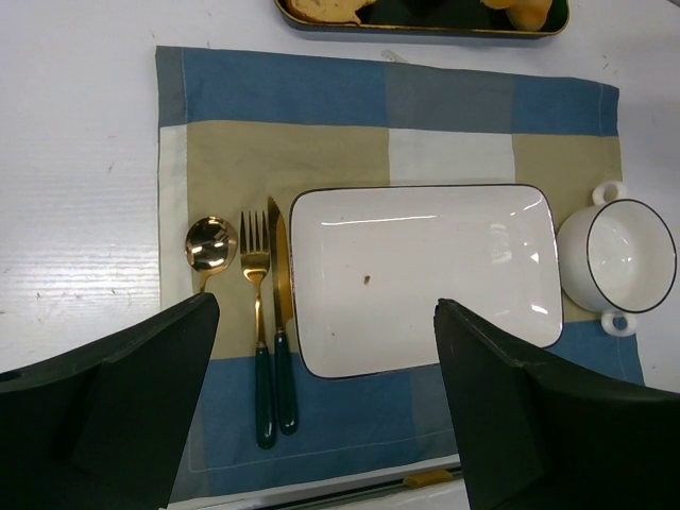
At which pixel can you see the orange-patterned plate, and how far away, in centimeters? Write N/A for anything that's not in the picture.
N/A
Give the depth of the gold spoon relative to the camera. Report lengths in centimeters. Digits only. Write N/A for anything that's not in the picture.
32.8
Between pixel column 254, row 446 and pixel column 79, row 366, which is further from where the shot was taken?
pixel column 254, row 446
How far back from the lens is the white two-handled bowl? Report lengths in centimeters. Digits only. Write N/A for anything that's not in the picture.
42.8
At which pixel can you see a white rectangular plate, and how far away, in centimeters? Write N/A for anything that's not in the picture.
column 425, row 276, 37.9 cm
